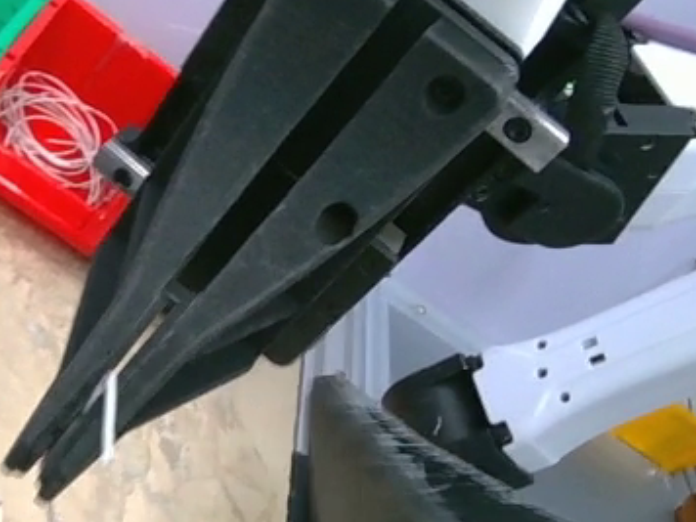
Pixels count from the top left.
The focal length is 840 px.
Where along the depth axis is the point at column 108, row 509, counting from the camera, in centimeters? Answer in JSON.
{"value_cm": 46.4}
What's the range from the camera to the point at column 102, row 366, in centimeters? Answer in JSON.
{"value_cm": 16.1}
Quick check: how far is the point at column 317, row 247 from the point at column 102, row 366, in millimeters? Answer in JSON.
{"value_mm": 49}
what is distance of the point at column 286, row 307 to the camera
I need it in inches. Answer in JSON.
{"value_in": 8.2}
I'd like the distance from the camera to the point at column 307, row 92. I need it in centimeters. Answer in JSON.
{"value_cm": 16.8}
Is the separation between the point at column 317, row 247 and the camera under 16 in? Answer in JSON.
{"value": true}
